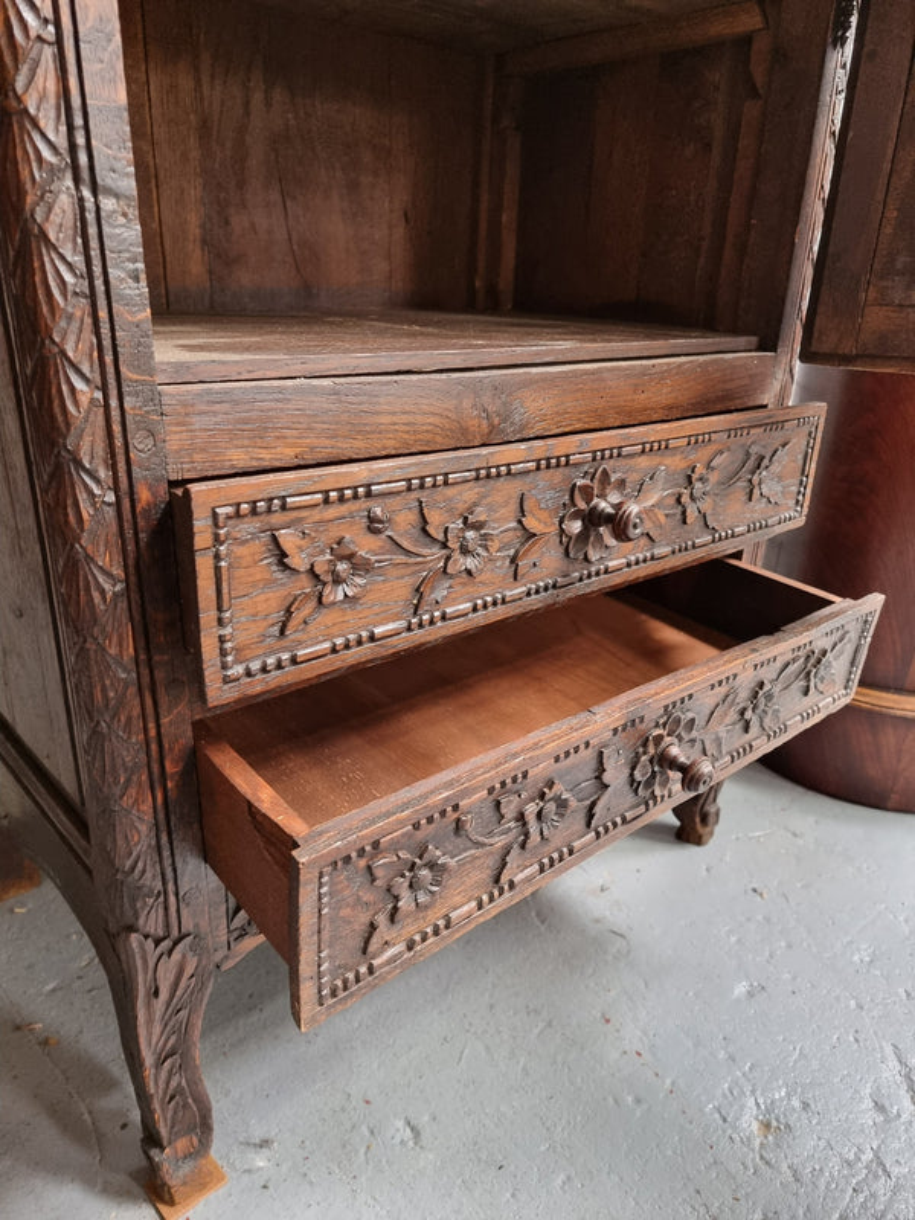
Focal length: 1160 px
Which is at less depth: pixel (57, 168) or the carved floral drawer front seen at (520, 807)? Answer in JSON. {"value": "pixel (57, 168)"}
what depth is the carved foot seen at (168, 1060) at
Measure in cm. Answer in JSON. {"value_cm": 84.2}
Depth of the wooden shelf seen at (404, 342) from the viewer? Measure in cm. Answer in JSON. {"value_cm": 85.1}
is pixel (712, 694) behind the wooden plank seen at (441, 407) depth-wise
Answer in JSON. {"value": true}
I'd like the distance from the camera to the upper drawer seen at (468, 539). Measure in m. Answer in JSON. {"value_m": 0.785}
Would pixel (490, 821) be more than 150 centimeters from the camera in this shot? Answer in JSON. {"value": false}
